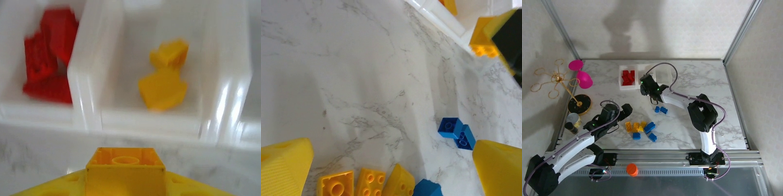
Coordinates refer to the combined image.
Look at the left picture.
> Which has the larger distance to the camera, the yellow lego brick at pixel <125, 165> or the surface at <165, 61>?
The surface at <165, 61>
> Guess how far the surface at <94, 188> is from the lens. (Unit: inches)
2.9 in
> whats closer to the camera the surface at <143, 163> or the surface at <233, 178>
The surface at <143, 163>
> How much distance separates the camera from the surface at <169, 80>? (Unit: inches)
7.7 in
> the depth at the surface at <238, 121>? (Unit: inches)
6.0 in
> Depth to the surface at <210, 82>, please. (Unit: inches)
6.4 in
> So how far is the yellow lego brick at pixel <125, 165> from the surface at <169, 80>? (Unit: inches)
5.2 in
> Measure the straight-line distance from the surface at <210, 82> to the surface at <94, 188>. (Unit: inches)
5.2 in
